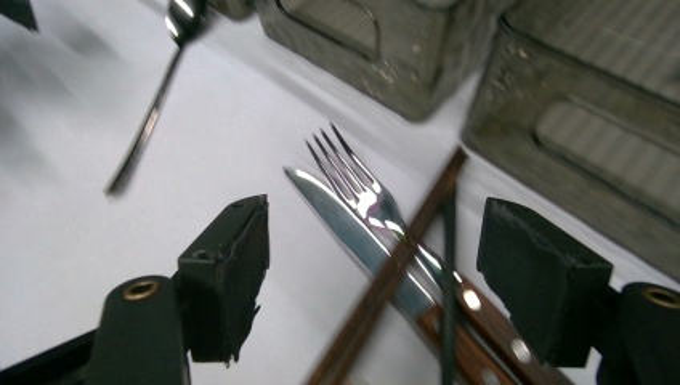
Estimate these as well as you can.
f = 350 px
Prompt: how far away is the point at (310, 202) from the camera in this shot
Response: Measured from the camera, the point at (310, 202) is 193 mm away.

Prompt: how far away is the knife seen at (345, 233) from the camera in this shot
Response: Measured from the camera, the knife seen at (345, 233) is 181 mm away.

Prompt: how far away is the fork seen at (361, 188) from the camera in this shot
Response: Measured from the camera, the fork seen at (361, 188) is 194 mm away.

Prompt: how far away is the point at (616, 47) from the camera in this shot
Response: Measured from the camera, the point at (616, 47) is 230 mm away.

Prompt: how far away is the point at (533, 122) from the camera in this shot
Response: Measured from the camera, the point at (533, 122) is 155 mm away.

